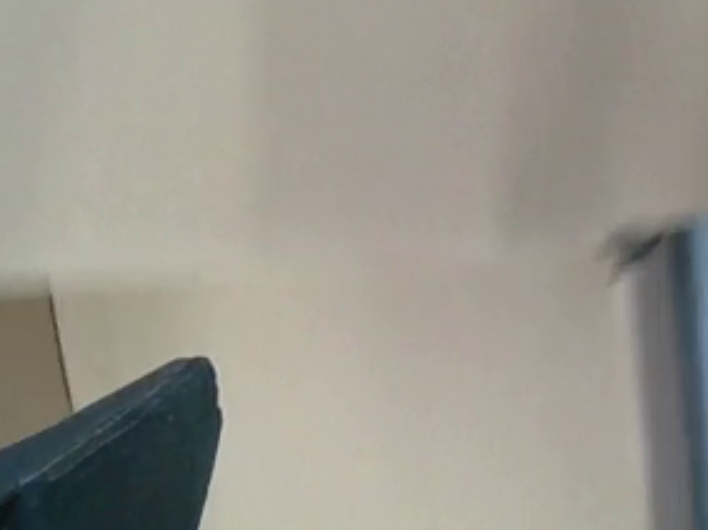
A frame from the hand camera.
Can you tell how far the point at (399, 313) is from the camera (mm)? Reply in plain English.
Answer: The z-distance from the camera to the point at (399, 313) is 346 mm.
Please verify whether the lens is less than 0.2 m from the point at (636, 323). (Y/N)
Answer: N
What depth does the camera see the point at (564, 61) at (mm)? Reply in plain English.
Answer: The point at (564, 61) has a depth from the camera of 299 mm.
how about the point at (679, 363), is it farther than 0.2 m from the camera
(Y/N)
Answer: Y
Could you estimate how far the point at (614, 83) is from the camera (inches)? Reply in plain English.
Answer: The range from the camera to the point at (614, 83) is 11.5 in.
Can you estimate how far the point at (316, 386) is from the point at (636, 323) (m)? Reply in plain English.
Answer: Straight-line distance, the point at (636, 323) to the point at (316, 386): 0.138 m.
